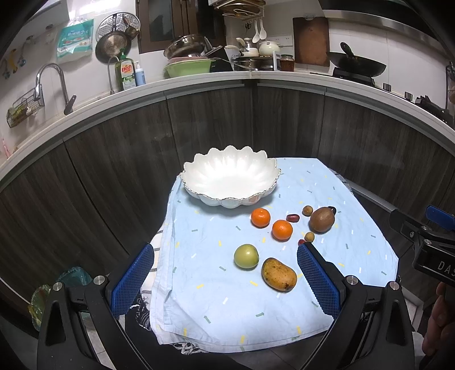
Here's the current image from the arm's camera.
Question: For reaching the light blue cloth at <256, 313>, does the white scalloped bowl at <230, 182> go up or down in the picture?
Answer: down

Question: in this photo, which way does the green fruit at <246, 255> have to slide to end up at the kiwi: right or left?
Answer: right

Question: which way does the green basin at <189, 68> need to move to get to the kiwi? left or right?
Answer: right

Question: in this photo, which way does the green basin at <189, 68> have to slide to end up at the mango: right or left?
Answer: right

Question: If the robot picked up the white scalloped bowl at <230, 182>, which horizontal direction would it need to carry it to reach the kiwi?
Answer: right

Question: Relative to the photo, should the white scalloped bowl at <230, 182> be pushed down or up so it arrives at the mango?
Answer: down

